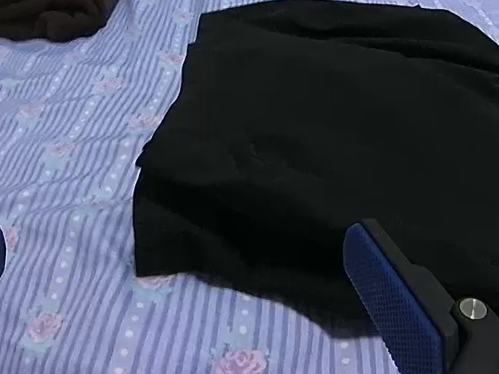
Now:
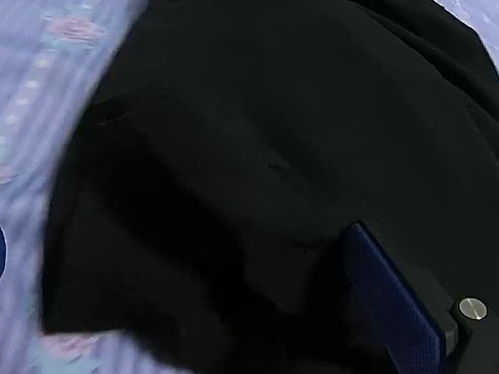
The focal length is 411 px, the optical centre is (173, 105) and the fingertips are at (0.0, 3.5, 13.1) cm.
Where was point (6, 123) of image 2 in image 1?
[110, 178]
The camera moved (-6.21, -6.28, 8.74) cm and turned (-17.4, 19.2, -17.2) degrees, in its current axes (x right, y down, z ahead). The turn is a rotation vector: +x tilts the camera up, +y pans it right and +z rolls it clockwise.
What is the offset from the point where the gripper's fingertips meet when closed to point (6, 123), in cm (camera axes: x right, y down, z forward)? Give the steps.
Match in image 1: (110, 178)
Lens distortion: noticeable, but triangulation still works here
With the camera's turn undone = (110, 178) rotated by (17.4, -19.2, 17.2) degrees = (-46, 7)
Disparity in y = 7 - 123 = -116 px
Pixels from centre = 7 - 105 = -98 px
Depth = (focal length * move down - pixels from centre * move ahead) / disparity = (411 * (-6.28) - (-98) * 8.74) / (-116) = (-2581.08 - (-856.52)) / (-116) = -1724.56 / (-116) = 14.9 cm
Right of the camera ≈ -6.4 cm
Down from the camera ≈ 0.7 cm
From the fingertips = (right, down, depth) - fingertips = (-6.4, 0.7, 14.9) - (0.0, 3.5, 13.1) = (-6.4, -2.8, 1.8) cm
Is that point where the fingertips would close? no
